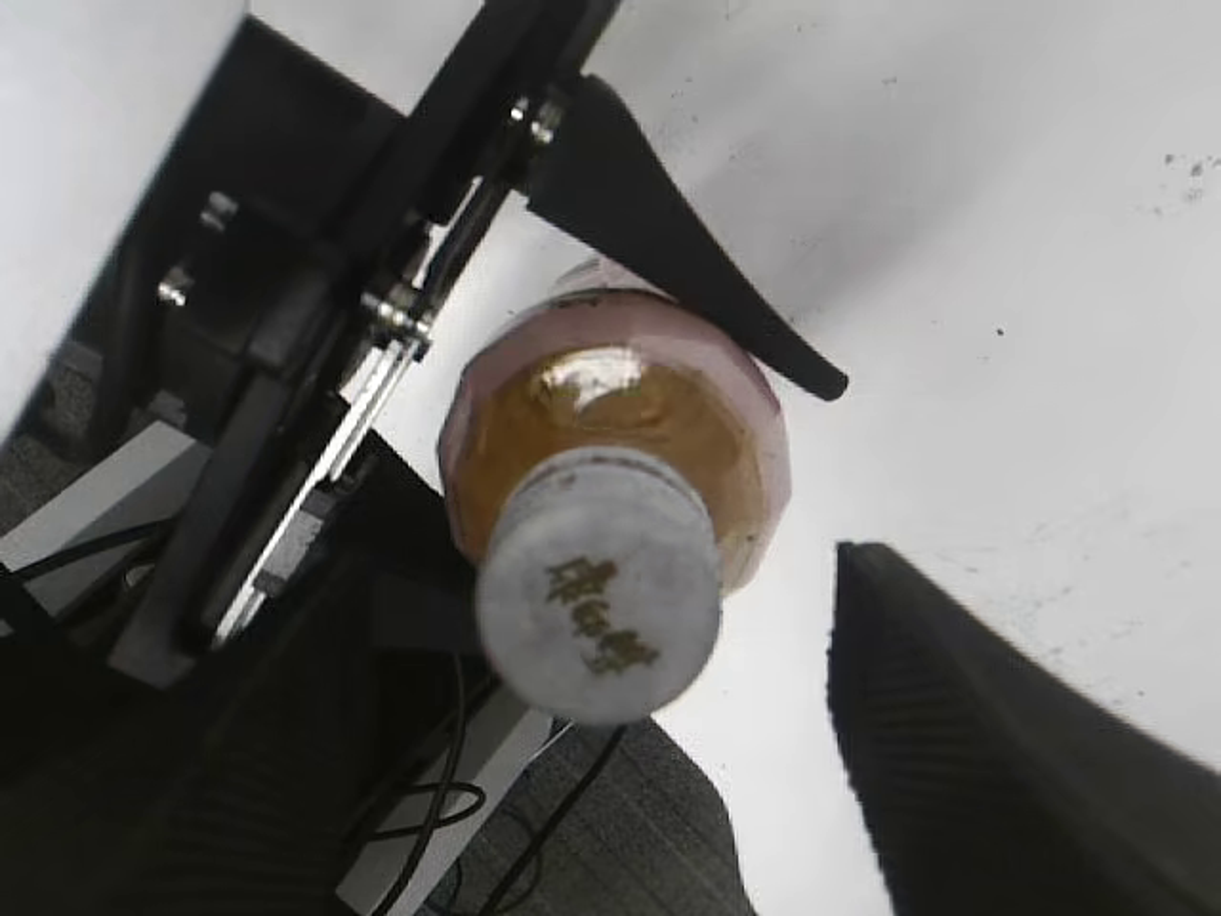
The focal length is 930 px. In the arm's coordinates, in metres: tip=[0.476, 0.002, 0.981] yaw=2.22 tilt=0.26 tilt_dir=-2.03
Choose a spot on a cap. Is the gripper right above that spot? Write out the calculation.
Cap: at (598, 582)
Going straight down, the gripper lands at: (606, 618)
Offset right in the picture ≈ 0.000 m
Offset up in the picture ≈ 0.008 m
Picture right, in the arm's axes = (cos(yaw), sin(yaw)) = (cos(2.22), sin(2.22)) = (-0.605, 0.797)
Picture up, in the arm's axes = (-sin(yaw), cos(yaw)) = (-0.797, -0.605)
Move = offset right × picture right + offset up × picture up = 0.000 × (-0.605, 0.797) + 0.008 × (-0.797, -0.605) = (-0.006, -0.005) m
Goal = tip + move = (0.476, 0.002) + (-0.006, -0.005) = (0.470, -0.003) m
Distance to move = √((-0.006)² + (-0.005)²) = 0.008 m
Lined up (within 0.02 m)? 0.008 < 0.02, so yes
